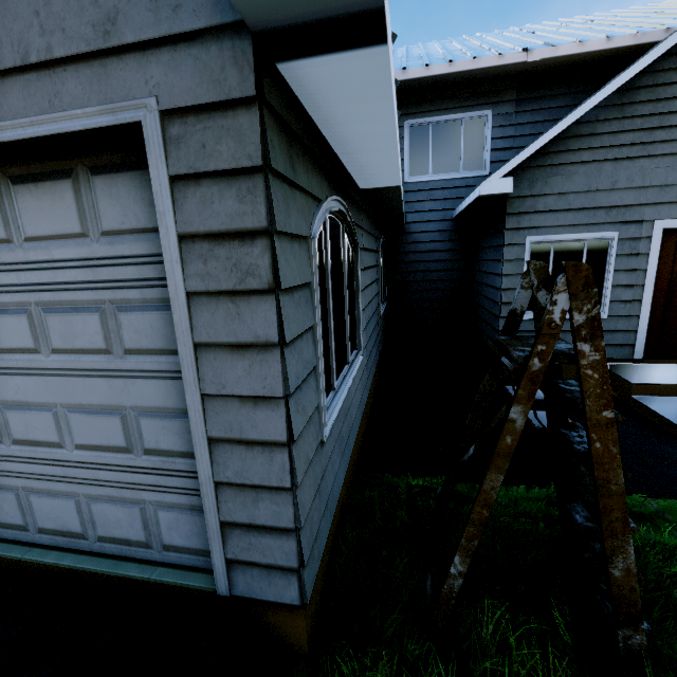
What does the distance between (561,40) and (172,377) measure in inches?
411

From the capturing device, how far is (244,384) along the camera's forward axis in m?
1.62

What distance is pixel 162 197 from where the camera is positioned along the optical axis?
1.48 m

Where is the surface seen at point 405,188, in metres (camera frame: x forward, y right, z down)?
(8.60, 1.71, -3.80)

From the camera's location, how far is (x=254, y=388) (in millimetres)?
1615

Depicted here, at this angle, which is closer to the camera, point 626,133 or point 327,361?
point 327,361

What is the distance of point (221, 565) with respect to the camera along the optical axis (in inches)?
75.3

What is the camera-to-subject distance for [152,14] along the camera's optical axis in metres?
1.32

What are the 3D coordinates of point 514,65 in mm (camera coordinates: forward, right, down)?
(7160, 3726, -5784)

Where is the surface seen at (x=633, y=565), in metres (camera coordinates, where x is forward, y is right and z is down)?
(1.75, 1.52, 1.17)

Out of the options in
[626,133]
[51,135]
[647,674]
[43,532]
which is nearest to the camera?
[51,135]

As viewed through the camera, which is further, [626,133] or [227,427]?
[626,133]

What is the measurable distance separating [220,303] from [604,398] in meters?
1.88

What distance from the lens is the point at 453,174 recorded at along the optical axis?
8.33 meters

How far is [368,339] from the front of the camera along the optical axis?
483cm

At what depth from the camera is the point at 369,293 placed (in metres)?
5.04

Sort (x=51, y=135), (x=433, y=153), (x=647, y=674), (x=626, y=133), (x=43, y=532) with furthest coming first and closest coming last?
1. (x=433, y=153)
2. (x=626, y=133)
3. (x=43, y=532)
4. (x=647, y=674)
5. (x=51, y=135)

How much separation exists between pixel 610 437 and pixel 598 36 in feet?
31.2

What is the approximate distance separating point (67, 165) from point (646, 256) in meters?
7.32

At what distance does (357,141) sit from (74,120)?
1.70m

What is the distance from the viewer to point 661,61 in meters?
4.85

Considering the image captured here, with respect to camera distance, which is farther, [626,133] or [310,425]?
[626,133]

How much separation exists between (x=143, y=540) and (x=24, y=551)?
940 mm
